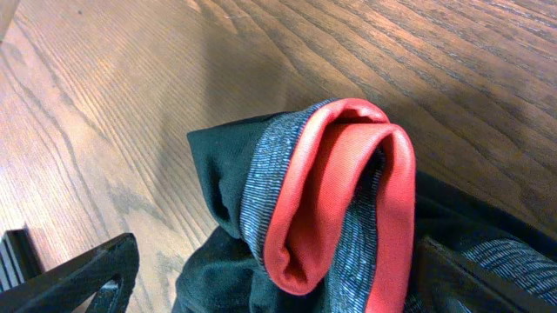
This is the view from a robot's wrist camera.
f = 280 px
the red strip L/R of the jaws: right
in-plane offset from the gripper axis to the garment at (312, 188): 11 mm to the right, then 25 mm up
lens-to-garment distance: 88 mm
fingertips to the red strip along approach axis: 10 mm
